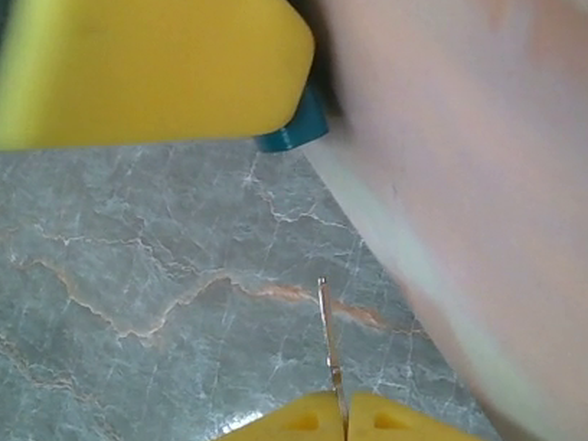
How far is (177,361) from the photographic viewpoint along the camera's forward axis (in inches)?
9.08

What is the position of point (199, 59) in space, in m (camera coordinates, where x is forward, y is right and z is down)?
(0.068, -0.011, -0.019)

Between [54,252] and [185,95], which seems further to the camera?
[54,252]

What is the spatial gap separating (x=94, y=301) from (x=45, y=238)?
0.188 ft

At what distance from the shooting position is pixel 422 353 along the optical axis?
180mm

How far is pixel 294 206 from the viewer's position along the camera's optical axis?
0.23 meters

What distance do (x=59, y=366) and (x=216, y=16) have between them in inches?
9.33

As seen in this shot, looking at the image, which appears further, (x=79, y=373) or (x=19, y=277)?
(x=19, y=277)

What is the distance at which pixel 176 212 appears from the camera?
259mm

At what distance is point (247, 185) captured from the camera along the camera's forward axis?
0.24m

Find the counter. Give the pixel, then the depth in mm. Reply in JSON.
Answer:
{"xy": [82, 301], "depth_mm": 271}

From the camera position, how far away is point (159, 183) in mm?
271

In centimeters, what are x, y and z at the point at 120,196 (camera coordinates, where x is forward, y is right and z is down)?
(28.2, -8.4, -1.2)

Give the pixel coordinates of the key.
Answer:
[333, 342]

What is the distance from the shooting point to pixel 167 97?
0.07 m

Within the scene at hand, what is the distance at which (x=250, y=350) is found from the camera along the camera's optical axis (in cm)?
21.5

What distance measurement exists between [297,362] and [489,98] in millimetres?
156

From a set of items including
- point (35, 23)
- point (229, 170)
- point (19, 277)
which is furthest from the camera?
point (19, 277)

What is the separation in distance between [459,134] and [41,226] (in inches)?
11.12
